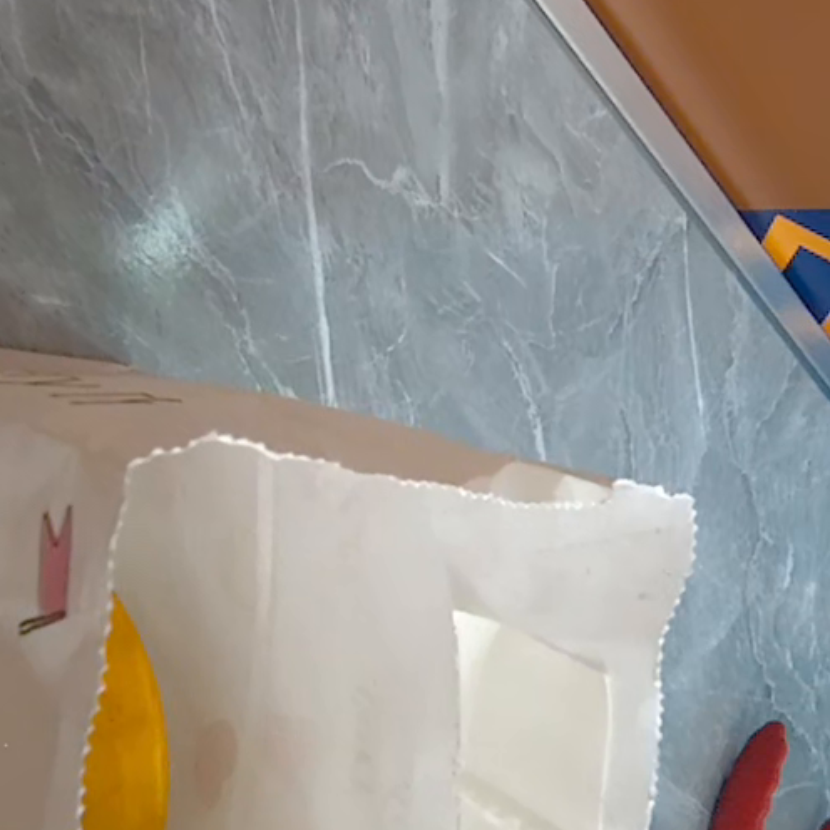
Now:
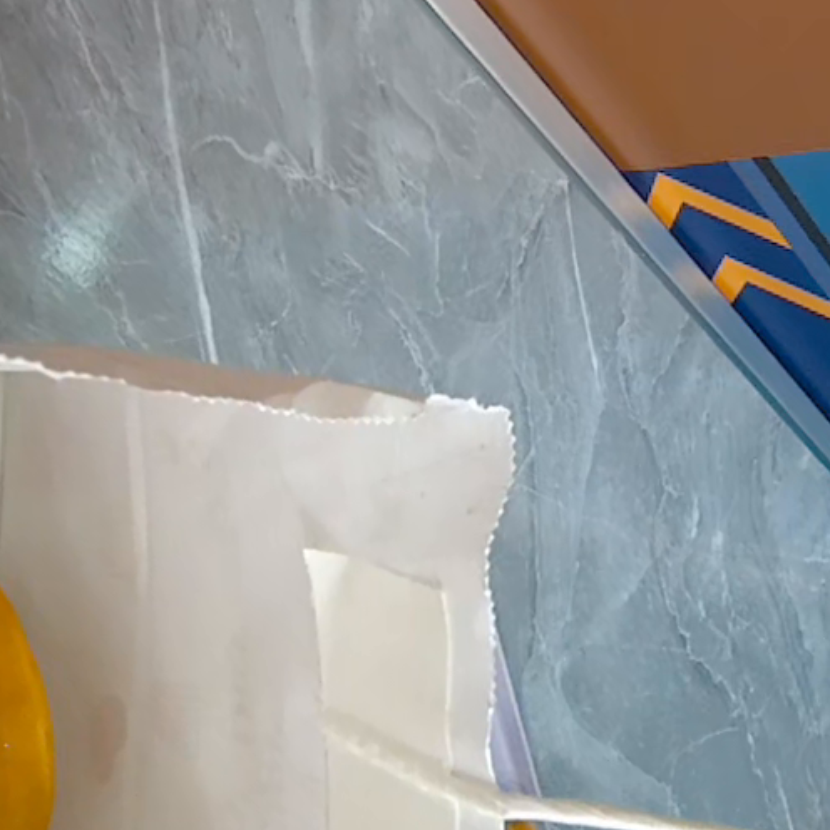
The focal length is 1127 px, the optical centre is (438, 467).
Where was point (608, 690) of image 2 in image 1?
[690, 736]
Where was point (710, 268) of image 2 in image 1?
[820, 313]
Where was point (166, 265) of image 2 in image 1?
[290, 285]
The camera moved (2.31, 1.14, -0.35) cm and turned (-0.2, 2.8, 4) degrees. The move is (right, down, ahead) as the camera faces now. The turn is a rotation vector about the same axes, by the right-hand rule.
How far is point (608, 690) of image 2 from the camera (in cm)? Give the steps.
In image 1: (690, 736)
Lens distortion: small, but non-square pixels can throw off triangulation
Depth by eye ~ 67.3 cm
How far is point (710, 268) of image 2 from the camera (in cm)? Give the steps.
In image 1: (820, 313)
Lens distortion: small, but non-square pixels can throw off triangulation
Depth by eye ~ 73.5 cm
